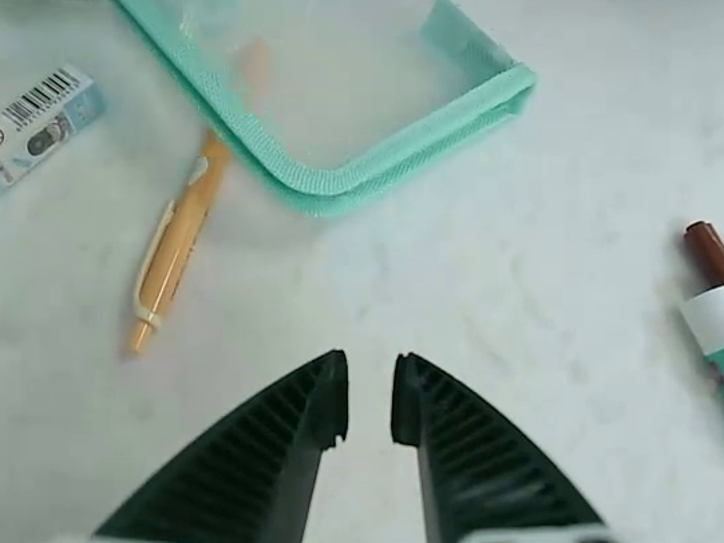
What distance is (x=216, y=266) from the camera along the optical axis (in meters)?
0.24

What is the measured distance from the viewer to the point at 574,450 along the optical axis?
0.715ft

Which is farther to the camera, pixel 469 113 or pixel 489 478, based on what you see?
pixel 469 113

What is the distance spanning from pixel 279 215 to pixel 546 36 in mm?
171

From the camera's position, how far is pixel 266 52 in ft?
0.94

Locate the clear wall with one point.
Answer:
(248, 66)

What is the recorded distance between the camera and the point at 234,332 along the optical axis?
0.23 m

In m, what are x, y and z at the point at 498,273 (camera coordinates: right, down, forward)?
(0.056, 0.001, 0.247)

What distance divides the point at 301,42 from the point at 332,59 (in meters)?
0.02

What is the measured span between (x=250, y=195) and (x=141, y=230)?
0.04m

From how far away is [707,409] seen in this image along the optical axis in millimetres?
229

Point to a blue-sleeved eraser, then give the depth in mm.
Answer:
(23,130), 242 mm

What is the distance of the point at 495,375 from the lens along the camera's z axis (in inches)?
8.95

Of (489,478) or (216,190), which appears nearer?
(489,478)

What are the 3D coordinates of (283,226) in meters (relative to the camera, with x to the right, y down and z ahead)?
(-0.032, -0.018, 0.248)

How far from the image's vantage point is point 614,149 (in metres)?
0.28

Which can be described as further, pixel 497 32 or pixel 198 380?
pixel 497 32

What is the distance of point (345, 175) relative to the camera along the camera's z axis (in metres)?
0.23

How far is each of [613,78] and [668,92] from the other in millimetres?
29
